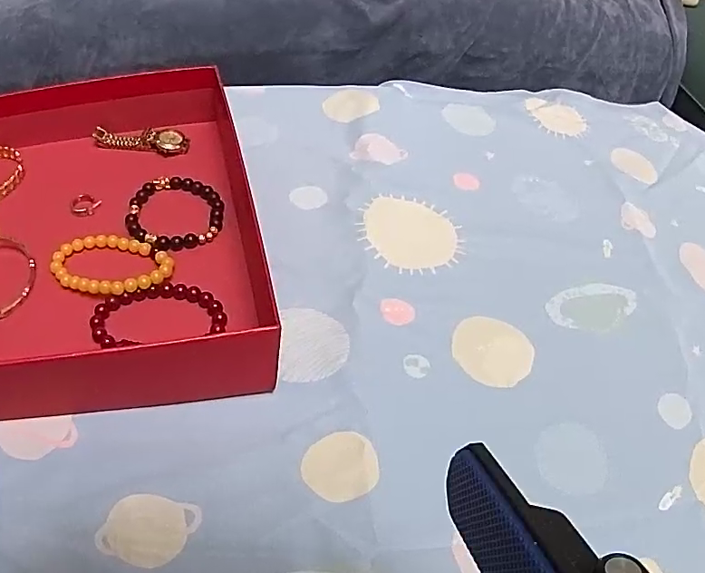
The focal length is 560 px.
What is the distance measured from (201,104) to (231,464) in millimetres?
267

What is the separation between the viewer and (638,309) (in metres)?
0.330

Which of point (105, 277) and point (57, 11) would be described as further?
point (57, 11)

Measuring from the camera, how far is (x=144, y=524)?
0.677 ft

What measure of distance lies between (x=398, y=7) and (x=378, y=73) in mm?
114

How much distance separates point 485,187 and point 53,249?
0.949 feet

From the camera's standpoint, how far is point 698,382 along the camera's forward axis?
0.978 feet

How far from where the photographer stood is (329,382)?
267 millimetres

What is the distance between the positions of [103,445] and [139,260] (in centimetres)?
11.5

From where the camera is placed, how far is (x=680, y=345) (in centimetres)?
31.4

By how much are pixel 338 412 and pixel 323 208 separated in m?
0.141

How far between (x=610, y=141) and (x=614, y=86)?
2.045 ft

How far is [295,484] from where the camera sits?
23.0 centimetres

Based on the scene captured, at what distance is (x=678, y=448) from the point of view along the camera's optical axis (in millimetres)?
266

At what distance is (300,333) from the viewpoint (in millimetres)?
284

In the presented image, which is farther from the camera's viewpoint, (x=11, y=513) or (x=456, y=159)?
(x=456, y=159)

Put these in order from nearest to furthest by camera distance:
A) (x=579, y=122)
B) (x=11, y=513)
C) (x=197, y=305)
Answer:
1. (x=11, y=513)
2. (x=197, y=305)
3. (x=579, y=122)

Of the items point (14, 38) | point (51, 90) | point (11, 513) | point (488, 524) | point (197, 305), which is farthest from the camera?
point (14, 38)

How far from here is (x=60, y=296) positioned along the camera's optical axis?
0.906 ft

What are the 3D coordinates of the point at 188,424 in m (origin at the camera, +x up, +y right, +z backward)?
(-0.063, -0.072, -0.241)

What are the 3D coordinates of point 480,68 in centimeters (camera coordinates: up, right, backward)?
(35.9, 22.8, -88.0)

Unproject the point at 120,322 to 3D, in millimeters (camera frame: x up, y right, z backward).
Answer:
(-18, -118, -270)
